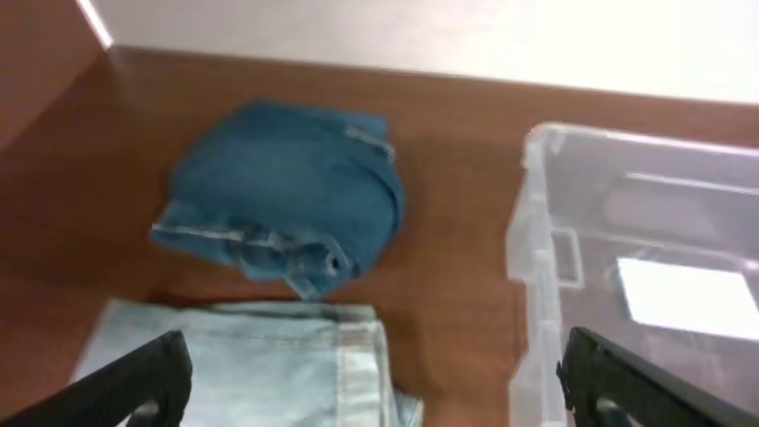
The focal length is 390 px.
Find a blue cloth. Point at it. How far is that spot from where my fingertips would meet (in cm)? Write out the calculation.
Where the fingertips would meet: at (378, 350), depth ≈ 9.5 cm
Blue cloth: at (282, 209), depth ≈ 35.7 cm
Forward = object depth - fingertip depth = 35.7 - 9.5 = 26.2 cm
Right of the fingertips ≈ -9.1 cm
Down from the fingertips ≈ -3.9 cm
Total distance = sqrt(forward^2 + right^2 + down^2) = sqrt(26.2^2 + (-9.1)^2 + (-3.9)^2) = 28.0 cm
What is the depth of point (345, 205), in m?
0.37
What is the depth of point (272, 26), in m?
0.59
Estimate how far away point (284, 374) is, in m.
0.31
